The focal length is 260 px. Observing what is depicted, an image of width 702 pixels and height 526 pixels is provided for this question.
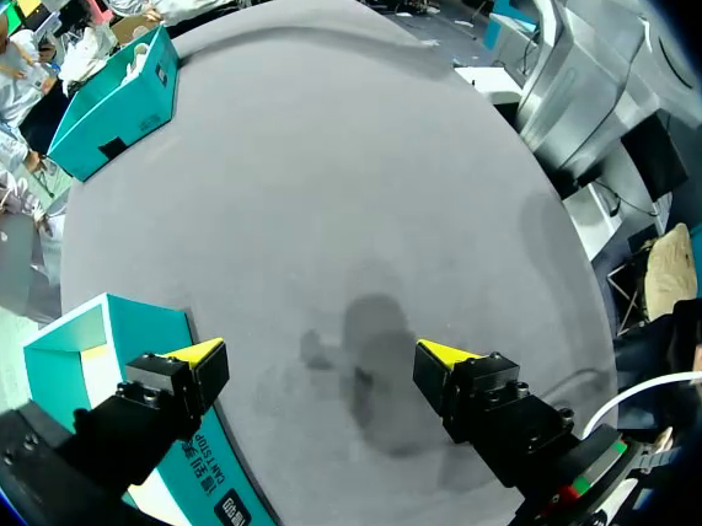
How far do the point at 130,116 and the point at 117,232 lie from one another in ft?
0.776

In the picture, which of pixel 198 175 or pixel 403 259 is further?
pixel 198 175

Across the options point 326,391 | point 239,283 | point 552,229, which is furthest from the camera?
point 552,229

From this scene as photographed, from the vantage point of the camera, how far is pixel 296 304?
29.6 centimetres

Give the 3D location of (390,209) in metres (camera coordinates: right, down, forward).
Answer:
(0.051, -0.068, 0.328)

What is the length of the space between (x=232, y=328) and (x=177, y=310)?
0.089m

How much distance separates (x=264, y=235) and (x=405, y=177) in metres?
0.204

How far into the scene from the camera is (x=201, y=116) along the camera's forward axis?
380mm

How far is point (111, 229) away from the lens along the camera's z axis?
316 millimetres

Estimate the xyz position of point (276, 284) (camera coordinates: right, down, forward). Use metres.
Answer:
(-0.089, 0.026, 0.301)

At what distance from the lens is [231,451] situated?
23.5cm

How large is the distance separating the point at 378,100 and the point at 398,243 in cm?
26.6

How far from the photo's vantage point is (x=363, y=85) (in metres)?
0.397

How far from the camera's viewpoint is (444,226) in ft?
1.061

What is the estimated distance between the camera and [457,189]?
33.9 centimetres

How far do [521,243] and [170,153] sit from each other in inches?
23.69

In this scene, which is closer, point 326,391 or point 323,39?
point 326,391

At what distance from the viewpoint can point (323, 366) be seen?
27.8 centimetres

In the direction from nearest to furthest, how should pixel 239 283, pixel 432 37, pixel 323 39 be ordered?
pixel 239 283
pixel 323 39
pixel 432 37

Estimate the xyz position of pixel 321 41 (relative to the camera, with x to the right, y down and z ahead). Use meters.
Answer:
(-0.060, -0.527, 0.450)

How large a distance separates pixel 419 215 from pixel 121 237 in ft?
1.573

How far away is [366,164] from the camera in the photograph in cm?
34.7

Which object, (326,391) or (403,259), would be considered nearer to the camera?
(326,391)
